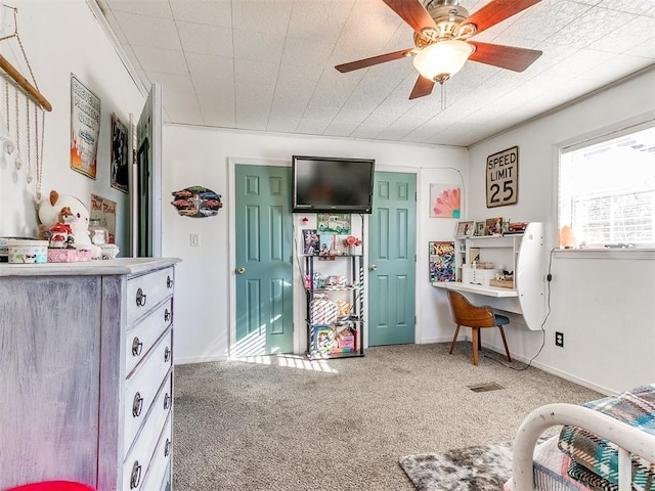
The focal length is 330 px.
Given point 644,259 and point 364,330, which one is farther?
point 364,330

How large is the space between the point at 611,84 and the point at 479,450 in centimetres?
274

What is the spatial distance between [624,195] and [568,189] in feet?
1.52

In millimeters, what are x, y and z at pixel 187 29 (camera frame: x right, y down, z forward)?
(-777, -1204, 1834)

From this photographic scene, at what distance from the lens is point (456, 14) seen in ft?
4.79

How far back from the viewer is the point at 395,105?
2852 millimetres

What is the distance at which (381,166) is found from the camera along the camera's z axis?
3.81 metres

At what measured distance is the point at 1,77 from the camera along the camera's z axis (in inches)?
39.2

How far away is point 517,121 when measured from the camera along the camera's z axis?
10.6ft

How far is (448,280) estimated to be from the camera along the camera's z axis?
13.1ft

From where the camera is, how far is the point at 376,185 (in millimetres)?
3771

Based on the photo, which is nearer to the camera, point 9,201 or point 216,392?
point 9,201

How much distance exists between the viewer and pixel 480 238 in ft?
11.9

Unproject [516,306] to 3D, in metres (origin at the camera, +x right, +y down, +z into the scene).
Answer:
(1.79, 0.58, 3.13)

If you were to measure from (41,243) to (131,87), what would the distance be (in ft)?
6.30

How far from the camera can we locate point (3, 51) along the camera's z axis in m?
1.01

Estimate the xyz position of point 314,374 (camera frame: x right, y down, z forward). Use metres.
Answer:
(-0.12, 1.17, 2.97)

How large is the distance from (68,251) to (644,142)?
3.40 meters

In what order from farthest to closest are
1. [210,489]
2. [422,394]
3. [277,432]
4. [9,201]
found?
[422,394] > [277,432] > [210,489] > [9,201]

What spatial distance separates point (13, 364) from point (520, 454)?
1167 mm

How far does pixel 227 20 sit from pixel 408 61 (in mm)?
1132

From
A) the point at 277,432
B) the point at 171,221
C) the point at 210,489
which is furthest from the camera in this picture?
the point at 171,221

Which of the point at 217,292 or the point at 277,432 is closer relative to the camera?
the point at 277,432
